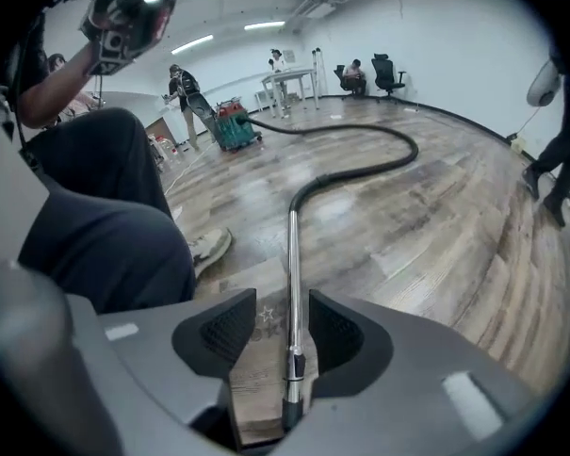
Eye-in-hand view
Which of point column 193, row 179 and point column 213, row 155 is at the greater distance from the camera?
I'd go with point column 213, row 155.
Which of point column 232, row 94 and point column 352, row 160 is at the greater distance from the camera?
I'd go with point column 232, row 94.
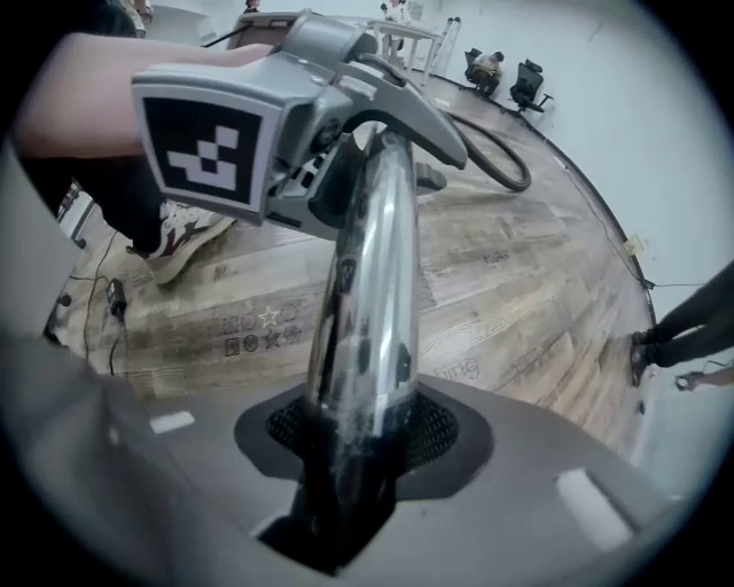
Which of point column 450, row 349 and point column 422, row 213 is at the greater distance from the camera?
I'd go with point column 422, row 213.
